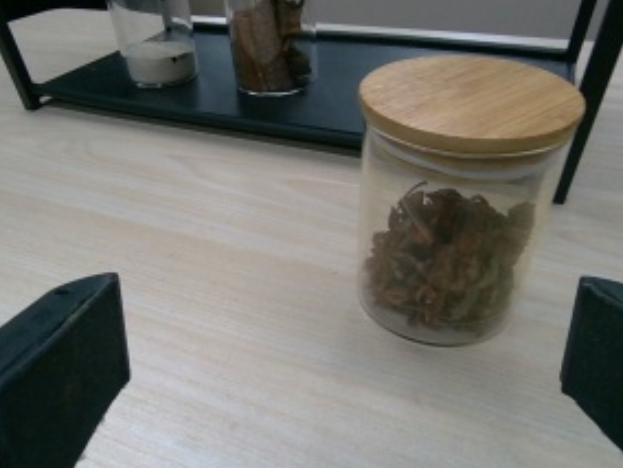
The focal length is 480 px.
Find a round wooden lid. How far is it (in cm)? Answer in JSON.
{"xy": [457, 104], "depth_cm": 14.2}
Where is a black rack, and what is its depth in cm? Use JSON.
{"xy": [316, 117], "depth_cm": 32.0}
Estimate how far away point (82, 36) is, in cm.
55.3
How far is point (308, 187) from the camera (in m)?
0.27
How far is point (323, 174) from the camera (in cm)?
28.2
